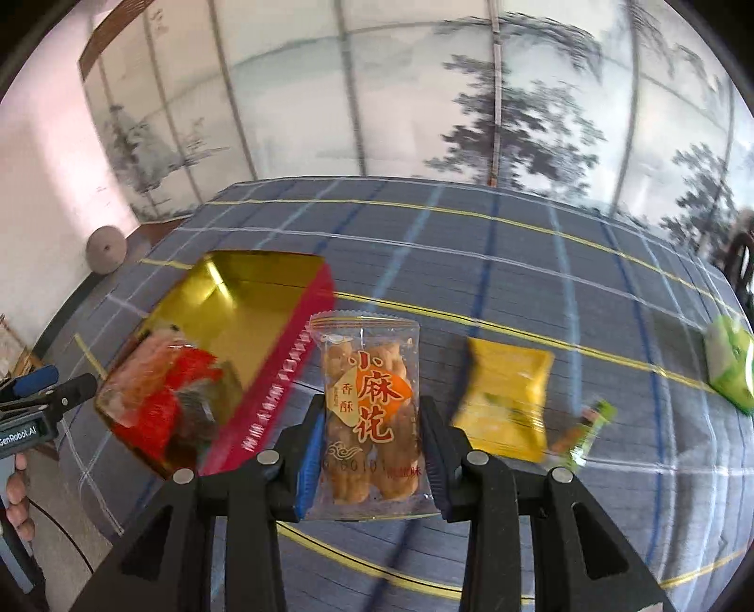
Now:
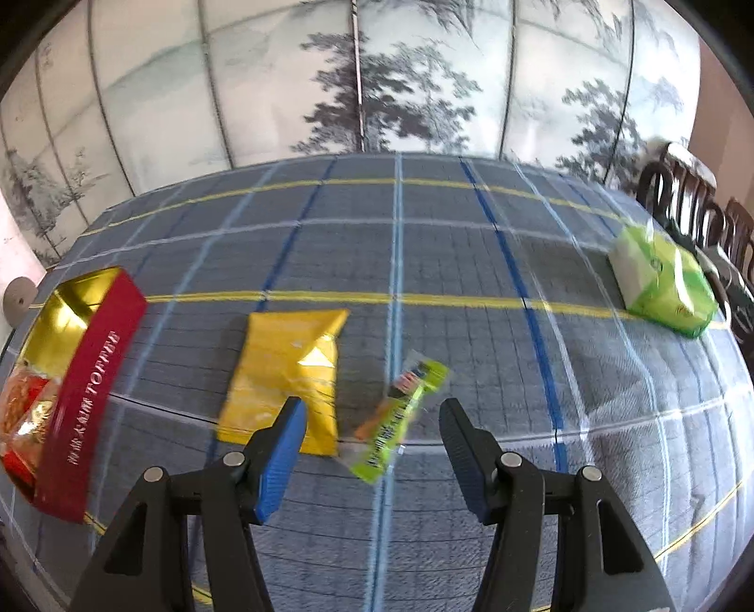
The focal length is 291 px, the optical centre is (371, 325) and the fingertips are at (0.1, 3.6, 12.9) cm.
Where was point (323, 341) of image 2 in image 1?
[541, 375]
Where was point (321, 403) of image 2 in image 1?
[537, 423]
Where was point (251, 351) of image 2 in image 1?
[485, 374]
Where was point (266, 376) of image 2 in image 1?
[498, 396]
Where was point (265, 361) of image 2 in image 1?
[496, 384]
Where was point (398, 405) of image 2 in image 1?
[585, 430]
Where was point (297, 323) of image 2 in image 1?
[520, 356]
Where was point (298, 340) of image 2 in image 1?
[524, 371]
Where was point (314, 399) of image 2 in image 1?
[533, 419]
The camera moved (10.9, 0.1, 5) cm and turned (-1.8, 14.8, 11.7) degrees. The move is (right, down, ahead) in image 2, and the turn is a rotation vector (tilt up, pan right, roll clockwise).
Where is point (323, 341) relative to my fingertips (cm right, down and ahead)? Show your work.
Same point in image 1: (541, 375)
Lens distortion: too large to triangulate
Depth ~ 17.2 cm
Right of the camera = (x - centre x) * depth / focal length = (323 - 371) * 17.2 / 291 = -2.8 cm
Down from the camera = (y - centre y) * depth / focal length = (341 - 325) * 17.2 / 291 = 0.9 cm
Offset = (right, down, depth) - fingertips = (-2.8, 0.9, 17.2) - (0.1, 3.6, 12.9) = (-2.9, -2.7, 4.3) cm
Between the fingers? no
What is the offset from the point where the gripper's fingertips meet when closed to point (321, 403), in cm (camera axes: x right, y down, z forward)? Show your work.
Same point in image 1: (537, 423)
Lens distortion: too large to triangulate
Depth ~ 15.4 cm
Right of the camera ~ -2.7 cm
Down from the camera ~ 4.3 cm
Offset = (right, down, depth) - fingertips = (-2.7, 4.3, 15.4) - (0.1, 3.6, 12.9) = (-2.8, 0.7, 2.5) cm
Between the fingers? no
